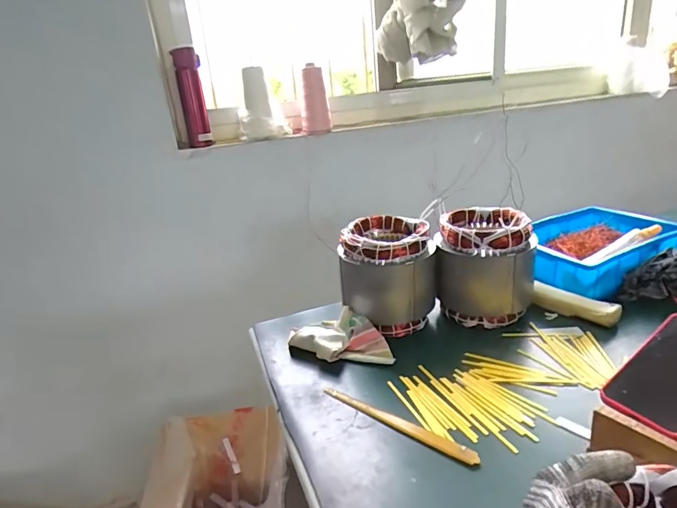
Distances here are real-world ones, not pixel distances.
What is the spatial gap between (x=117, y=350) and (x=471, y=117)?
48.92 inches

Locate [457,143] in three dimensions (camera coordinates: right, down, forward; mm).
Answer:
(370, -342, 1339)

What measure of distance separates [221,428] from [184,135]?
71.1cm

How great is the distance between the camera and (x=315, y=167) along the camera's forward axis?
1.182 metres

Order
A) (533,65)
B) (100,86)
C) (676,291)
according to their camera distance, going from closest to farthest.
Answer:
(676,291), (100,86), (533,65)

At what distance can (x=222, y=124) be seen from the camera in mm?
1061

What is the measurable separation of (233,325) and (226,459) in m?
0.350

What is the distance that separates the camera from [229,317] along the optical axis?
47.83 inches

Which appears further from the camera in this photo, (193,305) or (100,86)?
(193,305)

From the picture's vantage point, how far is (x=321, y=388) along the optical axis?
23.48 inches

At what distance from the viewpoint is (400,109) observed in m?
1.232

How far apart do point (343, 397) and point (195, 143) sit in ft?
2.300

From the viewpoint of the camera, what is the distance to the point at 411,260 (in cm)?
64.5

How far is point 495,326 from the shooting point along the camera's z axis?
2.222 ft

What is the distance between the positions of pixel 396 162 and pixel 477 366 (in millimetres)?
878

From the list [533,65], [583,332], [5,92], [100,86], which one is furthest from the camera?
[533,65]

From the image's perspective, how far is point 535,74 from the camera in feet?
4.431

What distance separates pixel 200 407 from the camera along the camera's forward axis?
1.174 meters

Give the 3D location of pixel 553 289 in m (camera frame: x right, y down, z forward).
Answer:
(0.353, 0.058, 0.711)

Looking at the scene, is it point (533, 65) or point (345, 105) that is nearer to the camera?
point (345, 105)

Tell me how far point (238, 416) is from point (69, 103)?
0.873 m

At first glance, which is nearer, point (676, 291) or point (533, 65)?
point (676, 291)

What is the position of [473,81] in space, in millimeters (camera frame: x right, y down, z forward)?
(402, -514, 1288)
